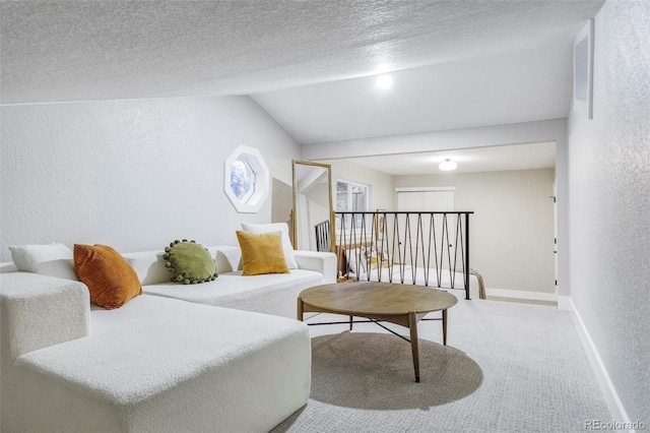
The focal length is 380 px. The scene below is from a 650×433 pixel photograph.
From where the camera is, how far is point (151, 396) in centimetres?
119

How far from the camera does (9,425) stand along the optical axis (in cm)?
154

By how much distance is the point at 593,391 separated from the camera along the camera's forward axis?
6.68ft

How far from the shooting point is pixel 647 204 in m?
1.35

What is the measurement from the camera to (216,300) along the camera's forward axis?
2.70m

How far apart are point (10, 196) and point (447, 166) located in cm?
581

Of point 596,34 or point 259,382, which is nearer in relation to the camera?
point 259,382

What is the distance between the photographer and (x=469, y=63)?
3525 millimetres

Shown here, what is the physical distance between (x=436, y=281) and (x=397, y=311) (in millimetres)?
4488

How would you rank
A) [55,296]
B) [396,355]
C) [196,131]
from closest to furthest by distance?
[55,296], [396,355], [196,131]

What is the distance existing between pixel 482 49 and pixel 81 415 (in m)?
3.05

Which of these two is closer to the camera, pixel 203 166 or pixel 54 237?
pixel 54 237

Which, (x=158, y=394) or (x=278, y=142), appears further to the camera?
(x=278, y=142)

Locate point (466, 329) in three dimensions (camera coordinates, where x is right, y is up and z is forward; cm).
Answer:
(119, -95, 322)

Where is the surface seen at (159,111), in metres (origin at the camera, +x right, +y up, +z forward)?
(-1.54, 0.98, 3.58)

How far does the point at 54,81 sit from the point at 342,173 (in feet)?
18.3

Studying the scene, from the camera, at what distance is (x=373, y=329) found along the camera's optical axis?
10.6 ft

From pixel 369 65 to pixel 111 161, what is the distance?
220 centimetres

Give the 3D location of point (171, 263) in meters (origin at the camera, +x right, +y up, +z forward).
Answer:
(-1.25, -0.38, 3.12)

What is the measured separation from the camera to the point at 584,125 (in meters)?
2.72

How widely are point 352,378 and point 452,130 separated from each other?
11.2 feet

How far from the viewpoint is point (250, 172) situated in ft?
15.9

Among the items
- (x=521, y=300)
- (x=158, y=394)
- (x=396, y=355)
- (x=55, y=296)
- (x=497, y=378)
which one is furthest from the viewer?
(x=521, y=300)
